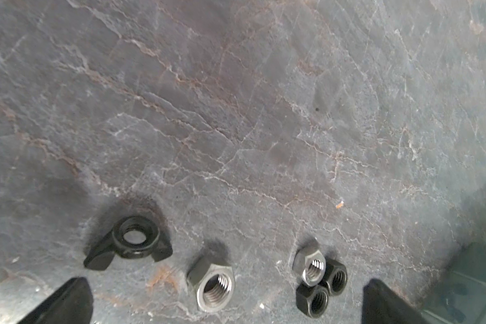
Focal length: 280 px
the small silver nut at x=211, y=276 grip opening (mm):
23
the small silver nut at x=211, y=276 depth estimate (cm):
14.3
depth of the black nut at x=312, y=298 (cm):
18.6
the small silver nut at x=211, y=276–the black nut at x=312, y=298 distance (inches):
3.4
